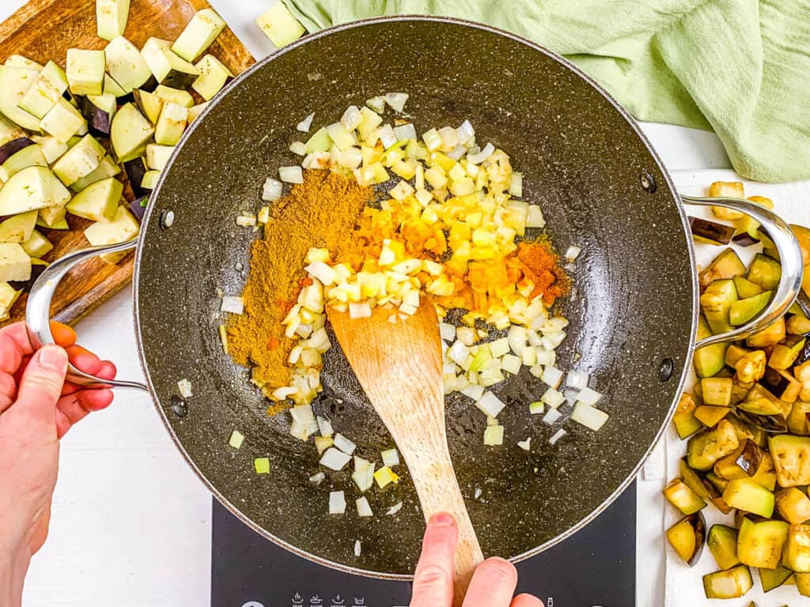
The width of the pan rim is 0.292 m.
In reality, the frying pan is 0.309 m wide.
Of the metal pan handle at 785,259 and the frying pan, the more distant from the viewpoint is the frying pan.
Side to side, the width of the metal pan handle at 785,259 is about 0.062 m.
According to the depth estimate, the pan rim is 0.549 m from the camera.
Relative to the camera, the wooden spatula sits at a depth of 0.589 m.
